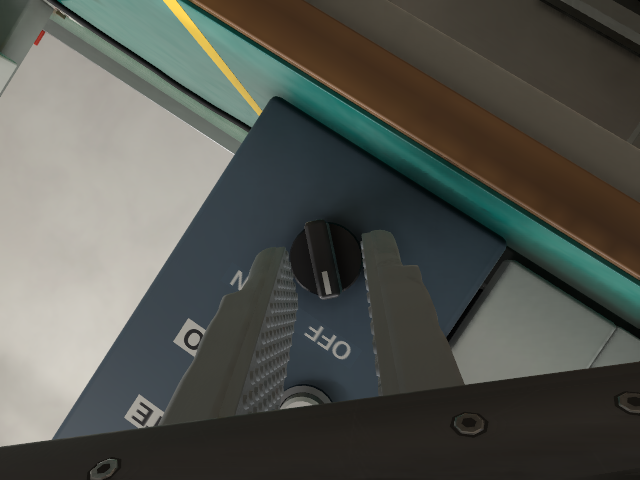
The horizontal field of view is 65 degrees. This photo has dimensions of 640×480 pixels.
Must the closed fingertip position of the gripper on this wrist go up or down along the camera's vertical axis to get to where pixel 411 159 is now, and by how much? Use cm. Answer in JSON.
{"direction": "up", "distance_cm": 4.1}

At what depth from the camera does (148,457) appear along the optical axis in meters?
0.070

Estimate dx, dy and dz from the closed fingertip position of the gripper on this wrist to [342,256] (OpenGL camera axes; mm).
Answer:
(6, 4, -28)

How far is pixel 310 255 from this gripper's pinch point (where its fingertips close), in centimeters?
1.7

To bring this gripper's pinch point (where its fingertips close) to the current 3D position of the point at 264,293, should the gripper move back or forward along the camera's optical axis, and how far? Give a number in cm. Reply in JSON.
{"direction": "back", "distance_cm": 4.0}

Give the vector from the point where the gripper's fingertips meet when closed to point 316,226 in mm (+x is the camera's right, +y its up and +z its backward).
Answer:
(-5, 16, -13)

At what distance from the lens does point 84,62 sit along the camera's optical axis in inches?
49.06

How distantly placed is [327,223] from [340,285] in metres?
0.026

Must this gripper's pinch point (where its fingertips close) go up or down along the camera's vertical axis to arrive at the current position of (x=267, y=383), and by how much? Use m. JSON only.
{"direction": "down", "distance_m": 0.024}

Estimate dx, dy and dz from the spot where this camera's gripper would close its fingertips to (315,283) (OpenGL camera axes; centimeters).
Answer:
(-0.5, -0.8, -2.9)

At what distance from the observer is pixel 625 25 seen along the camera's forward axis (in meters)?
0.923

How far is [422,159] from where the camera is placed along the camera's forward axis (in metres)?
0.174

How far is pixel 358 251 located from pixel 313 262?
24 mm

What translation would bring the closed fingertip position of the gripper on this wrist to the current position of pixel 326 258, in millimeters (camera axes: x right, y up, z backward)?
(-1, 3, -13)

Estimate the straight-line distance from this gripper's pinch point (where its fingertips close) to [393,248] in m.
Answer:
0.033

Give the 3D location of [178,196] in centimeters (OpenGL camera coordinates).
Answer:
(-34.4, 10.6, -121.2)

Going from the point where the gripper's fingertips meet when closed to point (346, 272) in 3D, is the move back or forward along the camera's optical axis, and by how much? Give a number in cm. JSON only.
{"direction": "forward", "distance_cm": 2.8}

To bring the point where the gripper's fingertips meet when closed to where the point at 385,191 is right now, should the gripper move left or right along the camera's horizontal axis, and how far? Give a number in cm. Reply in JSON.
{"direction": "right", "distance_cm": 2.5}

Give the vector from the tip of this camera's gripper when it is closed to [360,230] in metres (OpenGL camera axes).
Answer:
(0.015, 0.015, -0.034)

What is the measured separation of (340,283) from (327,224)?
25mm
